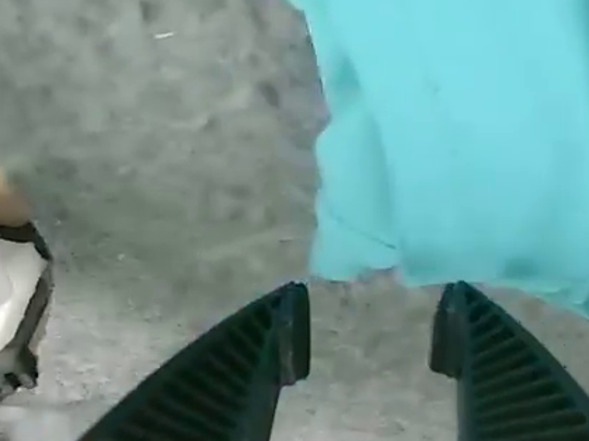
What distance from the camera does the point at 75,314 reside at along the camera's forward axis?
0.810 ft

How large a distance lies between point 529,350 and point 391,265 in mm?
75

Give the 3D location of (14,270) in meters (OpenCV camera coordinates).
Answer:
(-0.096, 0.017, 0.231)

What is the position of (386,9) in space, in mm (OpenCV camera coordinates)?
(22, -51, 148)

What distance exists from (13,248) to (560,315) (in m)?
0.18

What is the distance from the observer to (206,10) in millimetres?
171

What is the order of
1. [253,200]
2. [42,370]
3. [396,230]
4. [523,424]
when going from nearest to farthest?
[523,424], [396,230], [253,200], [42,370]

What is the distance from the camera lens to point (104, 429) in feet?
0.29

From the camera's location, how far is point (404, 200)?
165 mm

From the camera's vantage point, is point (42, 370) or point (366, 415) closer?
point (366, 415)

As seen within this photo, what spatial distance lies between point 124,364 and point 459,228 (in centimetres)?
15.0

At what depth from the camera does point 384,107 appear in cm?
15.6

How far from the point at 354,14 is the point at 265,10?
0.03m

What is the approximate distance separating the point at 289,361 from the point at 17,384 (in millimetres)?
192

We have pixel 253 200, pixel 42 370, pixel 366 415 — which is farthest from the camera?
pixel 42 370

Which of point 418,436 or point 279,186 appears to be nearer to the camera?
point 279,186

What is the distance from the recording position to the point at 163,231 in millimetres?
214

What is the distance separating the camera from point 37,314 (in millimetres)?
250

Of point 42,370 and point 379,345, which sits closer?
point 379,345

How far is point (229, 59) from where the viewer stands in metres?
0.18

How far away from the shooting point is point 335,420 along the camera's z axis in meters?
0.23

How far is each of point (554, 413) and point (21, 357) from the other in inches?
8.89

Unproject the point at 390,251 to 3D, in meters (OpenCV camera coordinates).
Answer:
(0.027, 0.009, 0.174)
